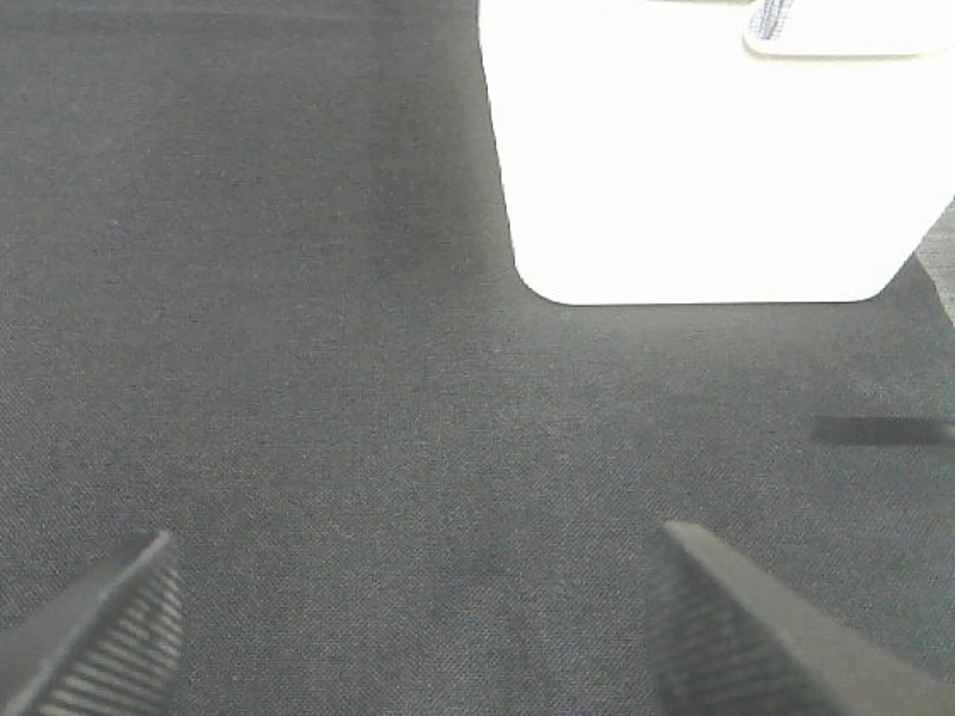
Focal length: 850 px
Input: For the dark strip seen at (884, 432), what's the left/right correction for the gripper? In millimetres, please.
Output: 241 millimeters right
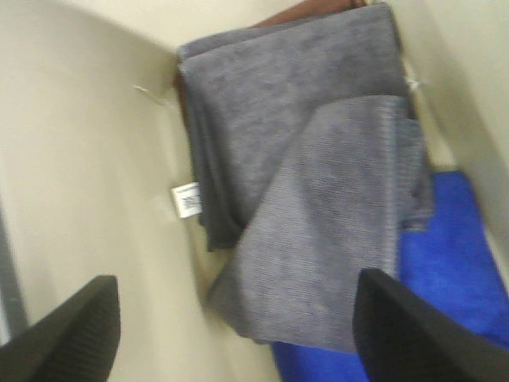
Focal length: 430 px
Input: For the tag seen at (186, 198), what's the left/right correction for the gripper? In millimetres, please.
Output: 34 millimeters left
